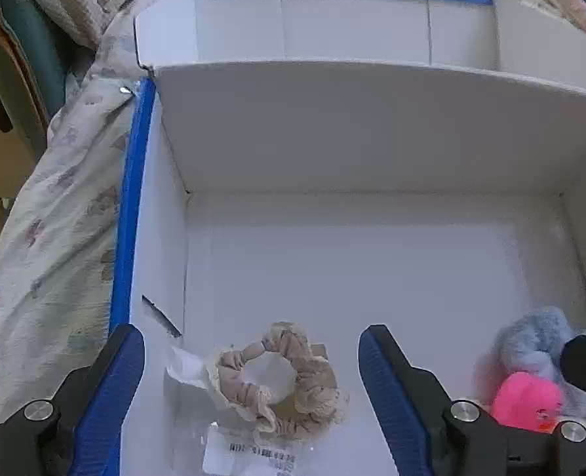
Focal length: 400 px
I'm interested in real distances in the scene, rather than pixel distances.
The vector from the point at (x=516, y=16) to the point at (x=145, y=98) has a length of 40.1 cm.
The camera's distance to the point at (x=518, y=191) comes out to 30.6 cm.
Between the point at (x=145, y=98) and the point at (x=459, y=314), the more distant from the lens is the point at (x=459, y=314).
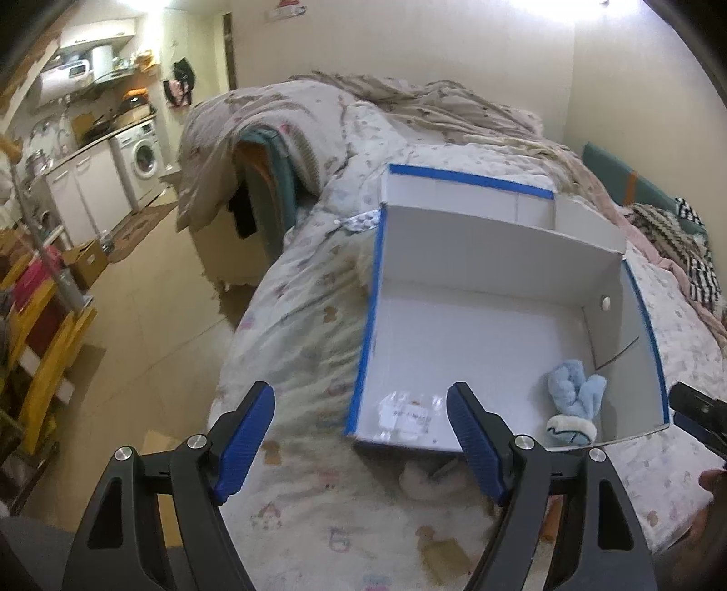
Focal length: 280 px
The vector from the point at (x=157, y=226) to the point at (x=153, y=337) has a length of 121.7 cm.
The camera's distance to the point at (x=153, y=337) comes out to 94.5 cm.
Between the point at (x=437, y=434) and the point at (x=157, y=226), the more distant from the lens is the point at (x=157, y=226).
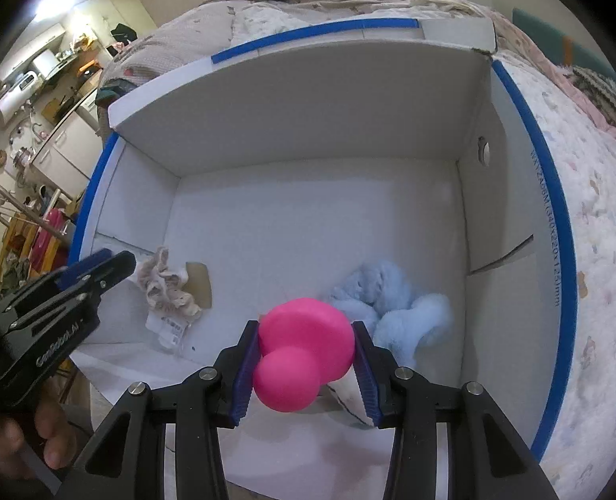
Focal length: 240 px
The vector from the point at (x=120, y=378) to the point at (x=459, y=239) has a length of 28.5 cm.
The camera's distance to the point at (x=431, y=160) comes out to 19.6 cm.
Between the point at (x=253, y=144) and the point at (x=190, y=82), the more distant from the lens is the point at (x=253, y=144).
